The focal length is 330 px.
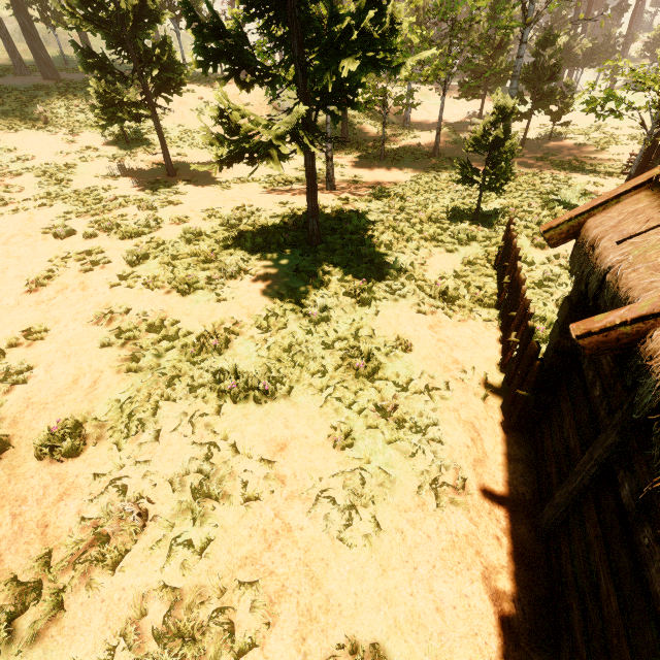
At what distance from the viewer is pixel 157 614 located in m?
3.43

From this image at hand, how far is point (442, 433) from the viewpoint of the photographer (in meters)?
5.25

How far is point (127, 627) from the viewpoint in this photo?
3.29 meters

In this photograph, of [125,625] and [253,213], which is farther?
[253,213]

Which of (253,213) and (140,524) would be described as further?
(253,213)

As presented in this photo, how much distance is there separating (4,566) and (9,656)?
953 mm

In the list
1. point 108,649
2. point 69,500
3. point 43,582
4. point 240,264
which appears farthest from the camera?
point 240,264

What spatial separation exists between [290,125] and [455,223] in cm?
719

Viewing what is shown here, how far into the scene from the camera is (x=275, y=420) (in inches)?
205

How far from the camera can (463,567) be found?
3.90m

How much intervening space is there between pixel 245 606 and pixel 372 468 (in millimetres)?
2172

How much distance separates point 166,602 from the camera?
3506 mm

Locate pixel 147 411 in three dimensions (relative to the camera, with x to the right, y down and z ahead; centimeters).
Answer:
(-286, 129, 519)

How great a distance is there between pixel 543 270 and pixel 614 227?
5.97 metres

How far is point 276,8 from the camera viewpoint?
6.02 m

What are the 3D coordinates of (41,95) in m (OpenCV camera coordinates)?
(-17.21, -14.01, 19.70)

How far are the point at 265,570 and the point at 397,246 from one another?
315 inches

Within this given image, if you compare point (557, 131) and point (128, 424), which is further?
point (557, 131)

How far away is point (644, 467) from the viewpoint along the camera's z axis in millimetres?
2656

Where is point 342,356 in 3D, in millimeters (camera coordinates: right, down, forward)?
(248, 506, 6352)

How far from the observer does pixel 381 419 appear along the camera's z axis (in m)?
5.31

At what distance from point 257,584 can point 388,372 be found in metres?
3.74

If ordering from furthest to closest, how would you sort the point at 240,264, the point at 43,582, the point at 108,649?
the point at 240,264, the point at 43,582, the point at 108,649
